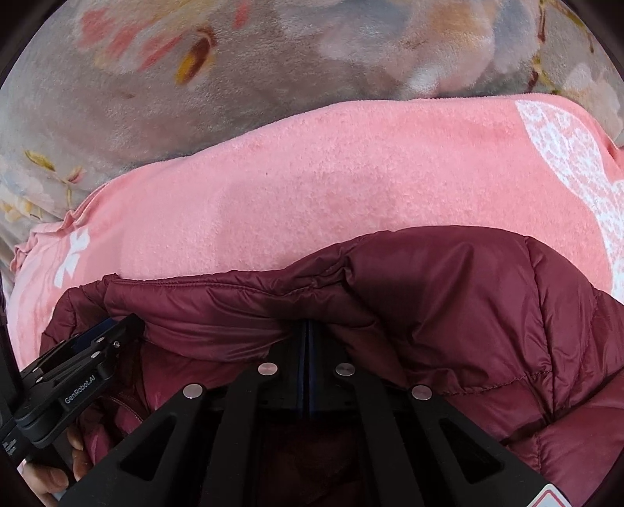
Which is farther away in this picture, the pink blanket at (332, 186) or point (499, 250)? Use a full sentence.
Between point (499, 250) and the pink blanket at (332, 186), the one that lies farther from the camera is the pink blanket at (332, 186).
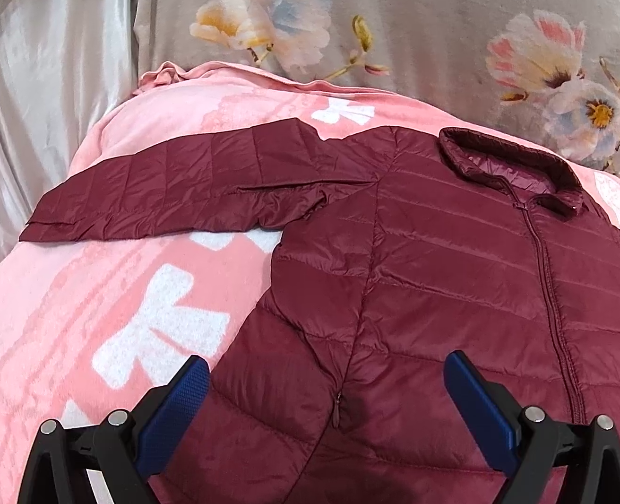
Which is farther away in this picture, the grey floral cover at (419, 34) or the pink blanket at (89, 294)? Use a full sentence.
Between the pink blanket at (89, 294) and the grey floral cover at (419, 34), the one that lies farther from the camera is the grey floral cover.
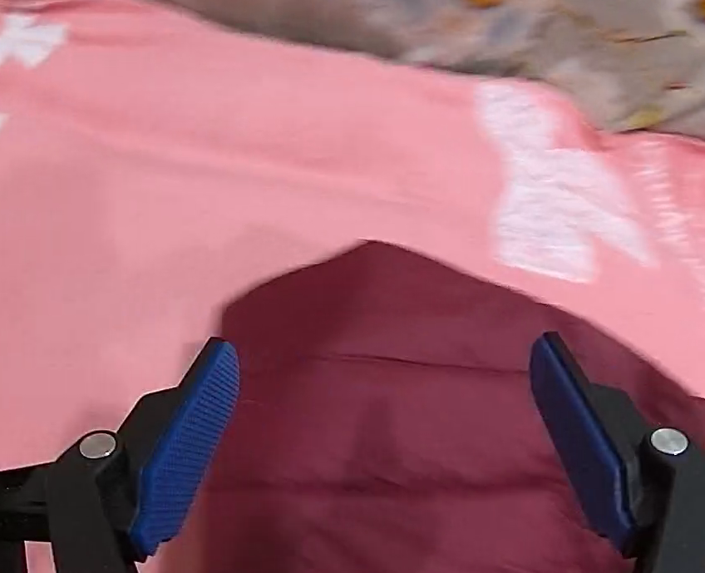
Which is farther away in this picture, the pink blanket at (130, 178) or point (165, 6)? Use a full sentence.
Between point (165, 6) and the pink blanket at (130, 178), the one that lies farther from the camera is point (165, 6).
